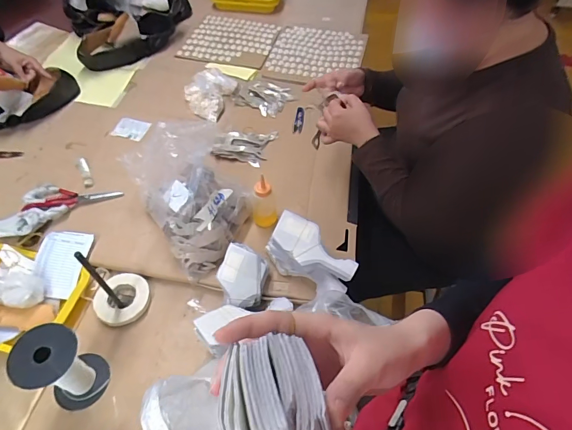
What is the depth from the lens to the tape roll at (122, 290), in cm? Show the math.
Edge pixels: (92, 299), (150, 299)
Physical span across the view ~ 11.7 cm
Span in pixels = 150 - 92 = 58 px
Focal length ~ 400 px
Depth = focal length * physical span / span in pixels = 400 * 11.7 / 58 = 80.7 cm
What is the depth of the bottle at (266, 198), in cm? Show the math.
Edge pixels: (260, 175), (270, 227)
Physical span across the view ~ 11.6 cm
Span in pixels = sqrt((270 - 260)**2 + (227 - 175)**2) = 53 px
Depth = focal length * physical span / span in pixels = 400 * 11.6 / 53 = 87.5 cm
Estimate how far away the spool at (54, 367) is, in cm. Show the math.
Edge pixels: (14, 343), (107, 387)
Physical span across the view ~ 17.1 cm
Span in pixels = sqrt((107 - 14)**2 + (387 - 343)**2) = 103 px
Depth = focal length * physical span / span in pixels = 400 * 17.1 / 103 = 66.4 cm
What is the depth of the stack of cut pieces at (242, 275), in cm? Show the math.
Edge pixels: (248, 246), (232, 305)
Physical span across the view ~ 11.7 cm
Span in pixels = sqrt((248 - 232)**2 + (305 - 246)**2) = 61 px
Depth = focal length * physical span / span in pixels = 400 * 11.7 / 61 = 76.7 cm
